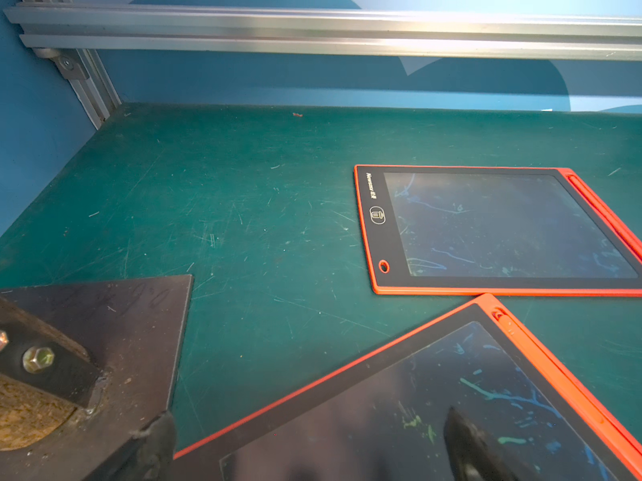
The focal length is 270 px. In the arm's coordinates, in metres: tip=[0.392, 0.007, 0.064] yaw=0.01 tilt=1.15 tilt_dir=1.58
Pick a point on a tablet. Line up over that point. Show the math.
Tablet: at (465, 229)
Going straight down, the gripper lands at: (308, 438)
Error right in the picture ≈ 0.129 m
Error up in the picture ≈ 0.138 m
Picture right, in the arm's axes = (cos(yaw), sin(yaw)) = (cos(0.01), sin(0.01)) = (1.000, 0.010)
Picture up, in the arm's axes = (-sin(yaw), cos(yaw)) = (-0.010, 1.000)
Move = error right · picture right + error up · picture up = 0.129 · (1.000, 0.010) + 0.138 · (-0.010, 1.000) = (0.128, 0.139) m
New position = tip + move = (0.392, 0.007) + (0.128, 0.139) = (0.520, 0.146) m
Distance to move = √(0.128² + 0.139²) = 0.189 m
Already lined up (within 0.02 m)? 0.189 ≥ 0.02, so no
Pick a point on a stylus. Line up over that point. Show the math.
Stylus: at (575, 181)
Going straight down, the gripper lands at: (308, 438)
Error right in the picture ≈ 0.258 m
Error up in the picture ≈ 0.200 m
Picture right, in the arm's axes = (cos(yaw), sin(yaw)) = (cos(0.01), sin(0.01)) = (1.000, 0.010)
Picture up, in the arm's axes = (-sin(yaw), cos(yaw)) = (-0.010, 1.000)
Move = error right · picture right + error up · picture up = 0.258 · (1.000, 0.010) + 0.200 · (-0.010, 1.000) = (0.256, 0.203) m
New position = tip + move = (0.392, 0.007) + (0.256, 0.203) = (0.648, 0.210) m
Distance to move = √(0.256² + 0.203²) = 0.327 m
Already lined up (within 0.02 m)? 0.327 ≥ 0.02, so no
